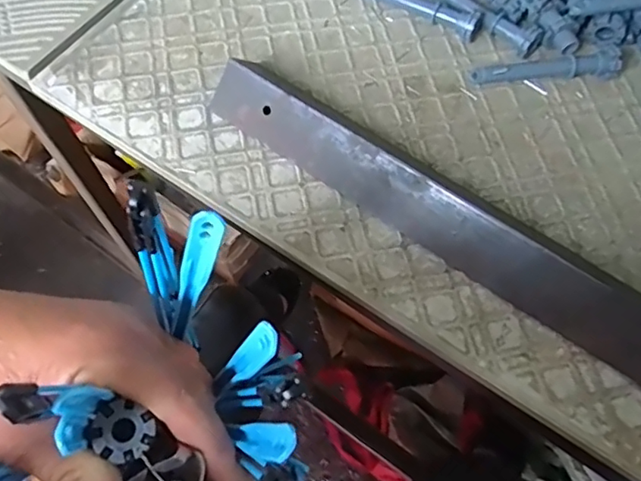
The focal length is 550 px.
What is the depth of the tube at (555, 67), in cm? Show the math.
Endpoints: (475, 83), (622, 59)
Physical size ≈ 9.8 cm
Size in the image = sqrt((622 - 475)^2 + (83 - 59)^2) = 149 px
Depth = focal length * physical size / size in the image = 550 * 9.8 / 149 = 36.2 cm
